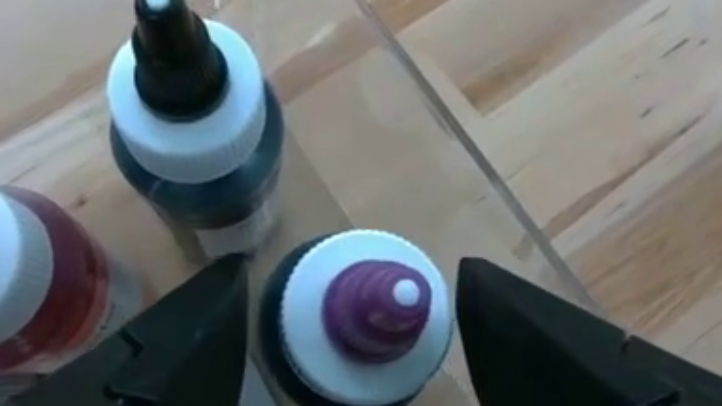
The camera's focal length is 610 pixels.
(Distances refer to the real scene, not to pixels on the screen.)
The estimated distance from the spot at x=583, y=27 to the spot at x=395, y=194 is 100 mm.
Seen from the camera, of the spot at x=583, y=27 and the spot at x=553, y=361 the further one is the spot at x=583, y=27.
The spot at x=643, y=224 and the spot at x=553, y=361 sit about 156 mm from each other.
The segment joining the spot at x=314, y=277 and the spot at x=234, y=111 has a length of 33 mm.
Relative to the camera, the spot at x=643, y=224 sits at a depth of 215 mm.
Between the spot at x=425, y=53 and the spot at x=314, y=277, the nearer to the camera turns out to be the spot at x=314, y=277.
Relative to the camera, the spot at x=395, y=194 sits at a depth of 206 mm.
